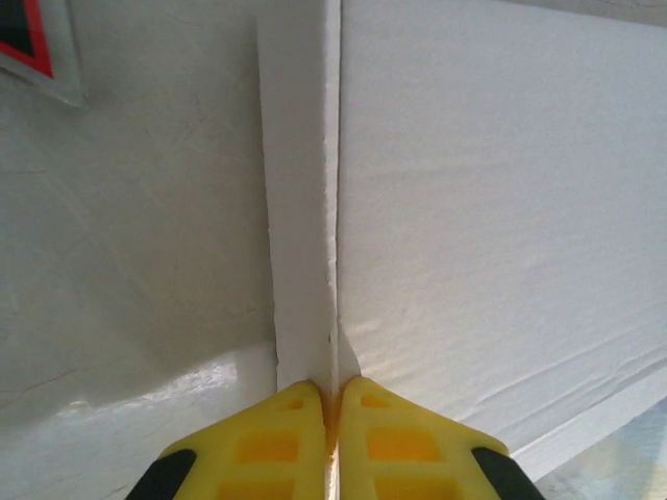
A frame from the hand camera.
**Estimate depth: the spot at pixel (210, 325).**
9.7 centimeters

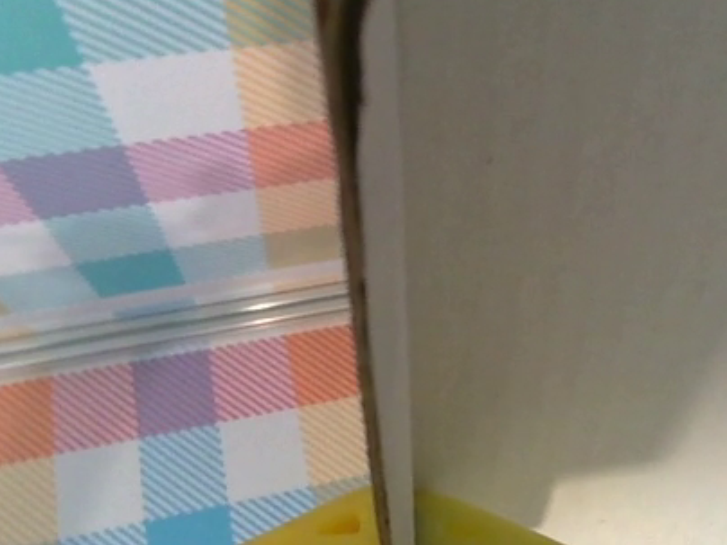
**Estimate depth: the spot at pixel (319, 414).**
80.4 centimeters

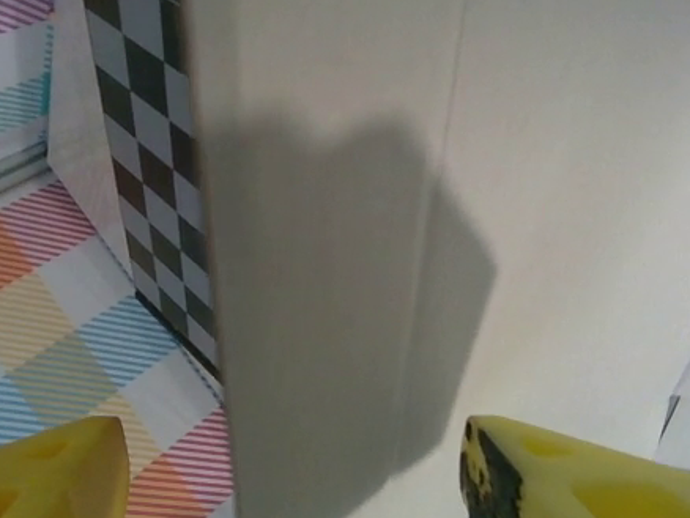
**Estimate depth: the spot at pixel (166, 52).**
32.1 centimeters

